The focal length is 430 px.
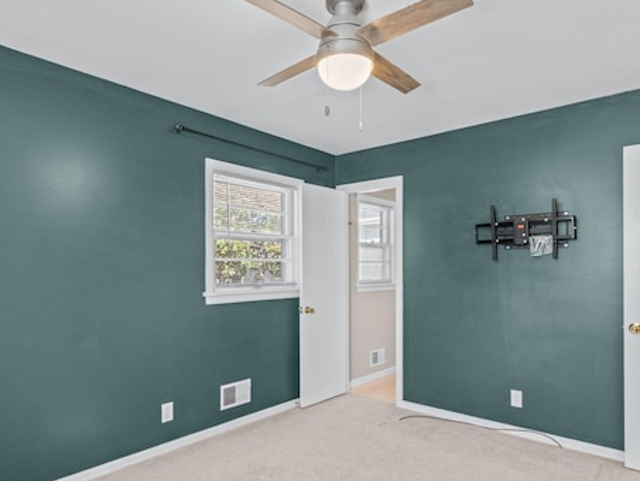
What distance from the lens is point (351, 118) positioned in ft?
11.6

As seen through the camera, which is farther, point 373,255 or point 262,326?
point 373,255

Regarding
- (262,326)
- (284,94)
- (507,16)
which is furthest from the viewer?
(262,326)

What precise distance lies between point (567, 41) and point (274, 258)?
278 centimetres

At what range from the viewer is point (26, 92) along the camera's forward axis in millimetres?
2597

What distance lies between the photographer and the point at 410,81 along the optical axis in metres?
2.18

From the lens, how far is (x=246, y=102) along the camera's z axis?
327 centimetres

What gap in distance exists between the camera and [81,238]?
2.78 meters

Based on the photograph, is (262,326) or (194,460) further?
(262,326)

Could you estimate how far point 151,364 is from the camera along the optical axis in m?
3.08

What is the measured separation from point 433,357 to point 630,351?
5.09ft

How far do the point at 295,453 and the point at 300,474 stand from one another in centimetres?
32

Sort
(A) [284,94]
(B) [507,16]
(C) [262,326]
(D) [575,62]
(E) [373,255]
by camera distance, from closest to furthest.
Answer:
(B) [507,16] → (D) [575,62] → (A) [284,94] → (C) [262,326] → (E) [373,255]

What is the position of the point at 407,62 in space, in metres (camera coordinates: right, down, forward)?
(0.52, -1.05, 2.59)

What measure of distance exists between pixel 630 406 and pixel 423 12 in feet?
9.05

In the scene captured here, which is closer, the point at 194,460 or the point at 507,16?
the point at 507,16

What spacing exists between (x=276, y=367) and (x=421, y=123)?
2.50 meters

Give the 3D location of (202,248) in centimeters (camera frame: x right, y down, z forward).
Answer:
(-91, 6, 343)

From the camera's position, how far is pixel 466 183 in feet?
12.3

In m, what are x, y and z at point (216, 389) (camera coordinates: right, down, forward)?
(-0.82, 1.19, 3.46)

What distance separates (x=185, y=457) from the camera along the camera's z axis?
3.01 meters

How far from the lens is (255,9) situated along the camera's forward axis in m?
2.08

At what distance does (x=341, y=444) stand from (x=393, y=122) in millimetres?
2592
